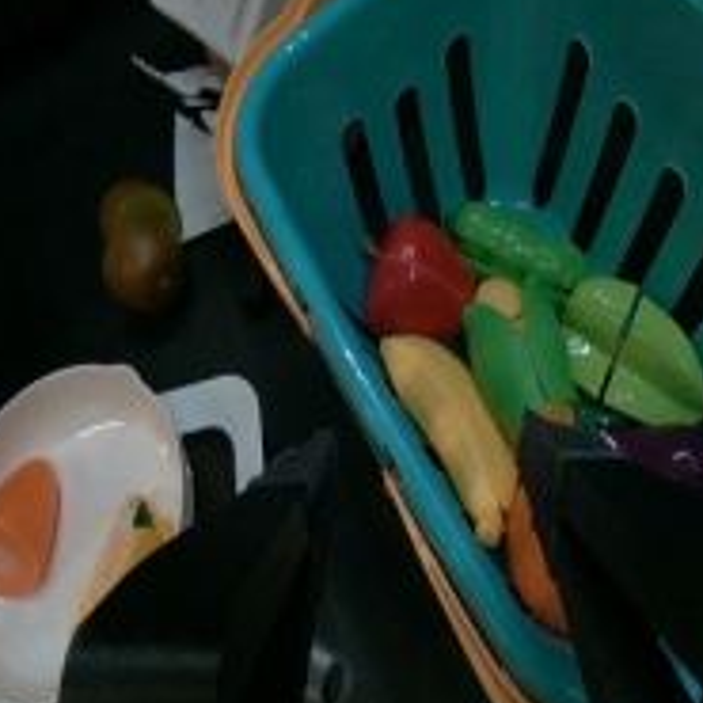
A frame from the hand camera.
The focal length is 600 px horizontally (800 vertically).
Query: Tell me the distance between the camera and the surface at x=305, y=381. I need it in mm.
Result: Roughly 348mm.
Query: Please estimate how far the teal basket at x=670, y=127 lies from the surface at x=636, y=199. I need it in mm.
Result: Roughly 33mm.
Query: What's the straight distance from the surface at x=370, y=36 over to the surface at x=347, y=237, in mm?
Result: Roughly 76mm.
